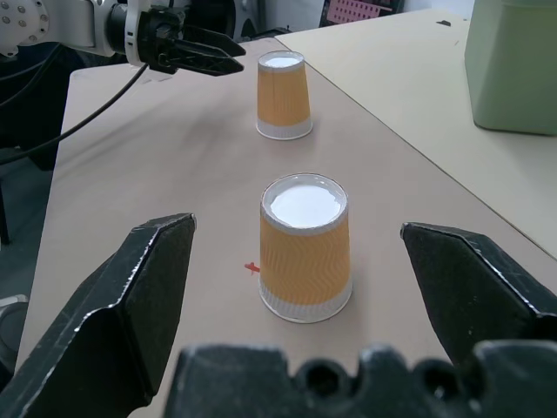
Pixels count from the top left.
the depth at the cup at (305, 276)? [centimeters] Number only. 20.9
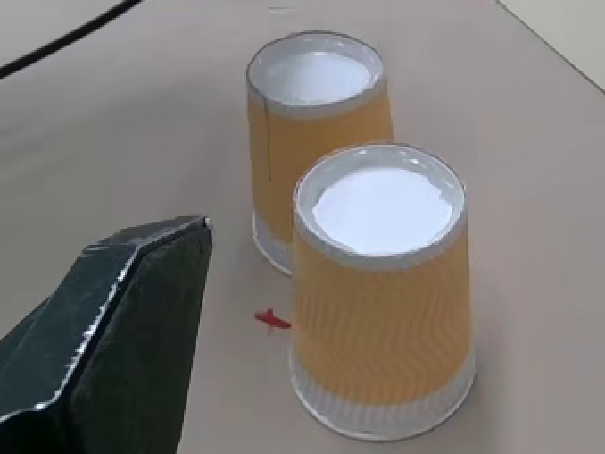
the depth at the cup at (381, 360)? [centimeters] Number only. 21.7
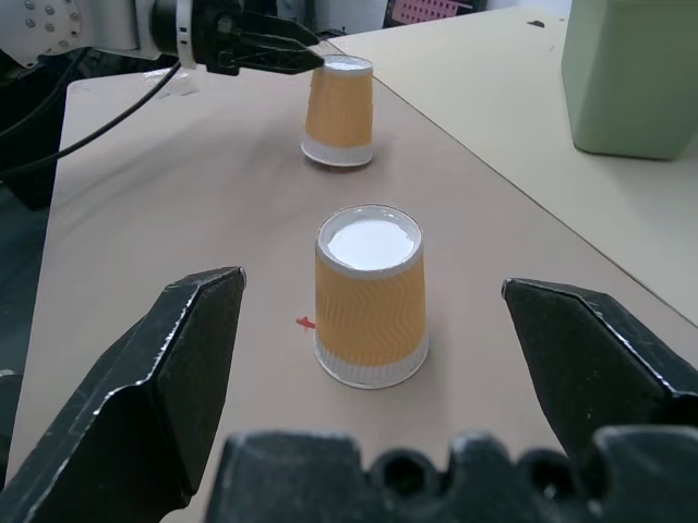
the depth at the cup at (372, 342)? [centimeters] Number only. 21.7
